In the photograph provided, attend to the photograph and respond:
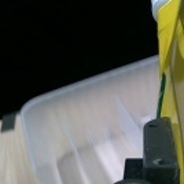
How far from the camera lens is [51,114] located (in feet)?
1.293

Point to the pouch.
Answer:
(180, 58)

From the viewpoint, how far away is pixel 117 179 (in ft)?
1.183

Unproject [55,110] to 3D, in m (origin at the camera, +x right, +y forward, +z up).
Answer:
(-0.044, 0.395, -0.024)

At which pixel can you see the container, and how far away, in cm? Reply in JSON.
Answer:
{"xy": [83, 125], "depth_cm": 41.5}

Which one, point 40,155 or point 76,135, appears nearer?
point 40,155

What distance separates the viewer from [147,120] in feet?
1.438

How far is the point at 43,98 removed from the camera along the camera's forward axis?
38.8cm

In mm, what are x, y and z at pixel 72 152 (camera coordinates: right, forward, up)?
(-26, 420, -85)

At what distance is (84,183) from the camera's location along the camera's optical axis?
370 millimetres

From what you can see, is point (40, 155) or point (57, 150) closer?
point (40, 155)

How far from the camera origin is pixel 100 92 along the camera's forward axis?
0.405m

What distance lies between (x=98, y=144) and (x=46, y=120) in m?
0.082

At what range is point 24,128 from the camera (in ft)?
1.158

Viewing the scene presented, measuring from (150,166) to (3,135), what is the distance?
459 mm

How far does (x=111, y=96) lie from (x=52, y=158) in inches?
4.50

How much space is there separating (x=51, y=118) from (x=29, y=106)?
0.033m

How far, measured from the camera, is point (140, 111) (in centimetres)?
43.5
